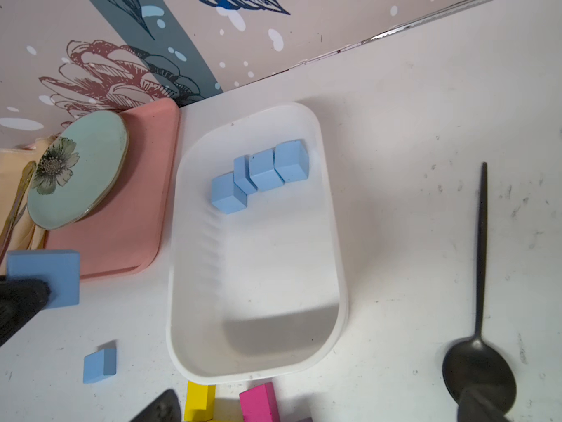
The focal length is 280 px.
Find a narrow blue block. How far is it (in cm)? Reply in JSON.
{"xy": [292, 162], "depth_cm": 30.1}
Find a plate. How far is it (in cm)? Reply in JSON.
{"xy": [78, 171], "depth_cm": 45.1}
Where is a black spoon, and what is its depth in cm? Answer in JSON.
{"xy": [473, 365], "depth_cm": 21.5}
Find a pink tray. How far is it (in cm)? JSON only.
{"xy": [116, 238], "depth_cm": 38.9}
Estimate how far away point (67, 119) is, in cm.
48.5
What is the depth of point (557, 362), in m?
0.211
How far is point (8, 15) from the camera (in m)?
0.352
